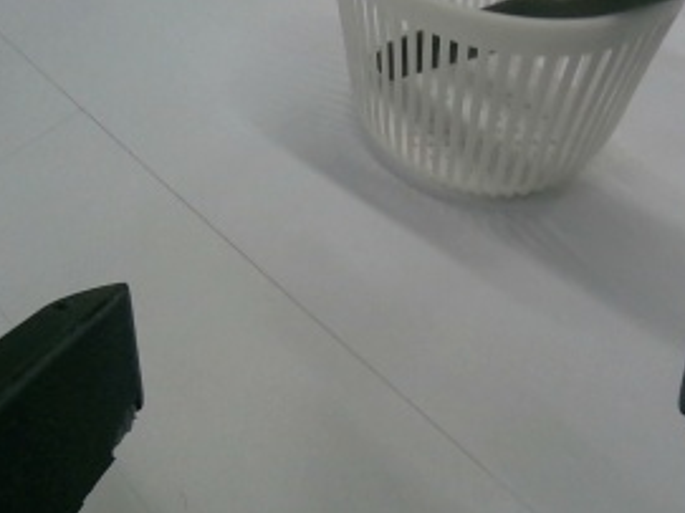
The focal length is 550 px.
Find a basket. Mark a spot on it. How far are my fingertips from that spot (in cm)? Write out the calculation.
Where the fingertips would meet: at (401, 307), depth: about 11.2 cm
Basket: at (491, 92), depth: about 20.2 cm
Forward = object depth - fingertip depth = 20.2 - 11.2 = 9.0 cm
Right of the fingertips: about 4.0 cm
Down from the fingertips: about -7.4 cm
Straight-line distance = sqrt(forward^2 + right^2 + down^2) = sqrt(9.0^2 + 4.0^2 + (-7.4)^2) = 12.3 cm
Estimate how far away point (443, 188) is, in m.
0.256
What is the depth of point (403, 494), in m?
0.189
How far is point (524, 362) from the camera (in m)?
0.210
